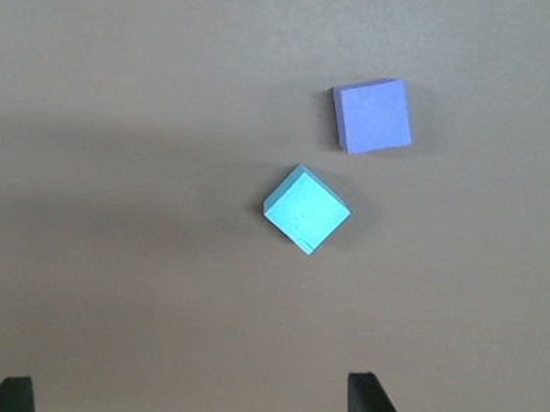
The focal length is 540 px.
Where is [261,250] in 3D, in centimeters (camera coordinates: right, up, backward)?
(-1.6, -4.8, -59.1)

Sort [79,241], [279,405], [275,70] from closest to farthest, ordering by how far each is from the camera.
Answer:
[275,70], [79,241], [279,405]

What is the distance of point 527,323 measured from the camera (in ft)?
2.019

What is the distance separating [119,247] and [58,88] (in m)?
0.185

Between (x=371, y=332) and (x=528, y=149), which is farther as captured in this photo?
(x=371, y=332)

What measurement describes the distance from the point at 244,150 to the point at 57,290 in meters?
0.269

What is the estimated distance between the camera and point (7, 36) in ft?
1.745

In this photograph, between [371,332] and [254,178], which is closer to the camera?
[254,178]

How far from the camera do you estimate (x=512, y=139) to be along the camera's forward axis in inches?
22.39

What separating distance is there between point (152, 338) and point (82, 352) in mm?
87

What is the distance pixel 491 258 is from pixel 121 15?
1.537 ft

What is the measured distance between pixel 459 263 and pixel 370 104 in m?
0.216

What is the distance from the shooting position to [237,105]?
0.555m

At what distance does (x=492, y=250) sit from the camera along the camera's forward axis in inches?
23.44

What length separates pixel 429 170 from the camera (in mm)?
574

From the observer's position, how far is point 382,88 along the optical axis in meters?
0.497

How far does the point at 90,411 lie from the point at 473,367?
44.9 cm

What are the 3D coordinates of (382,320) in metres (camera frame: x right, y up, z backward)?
(0.118, -0.127, -0.611)

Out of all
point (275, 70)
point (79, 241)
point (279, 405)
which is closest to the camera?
point (275, 70)

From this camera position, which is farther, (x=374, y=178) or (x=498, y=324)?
(x=498, y=324)

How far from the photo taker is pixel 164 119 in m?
0.556

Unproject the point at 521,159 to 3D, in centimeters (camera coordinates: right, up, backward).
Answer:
(25.4, 4.9, -57.3)

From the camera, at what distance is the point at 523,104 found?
56.0 centimetres
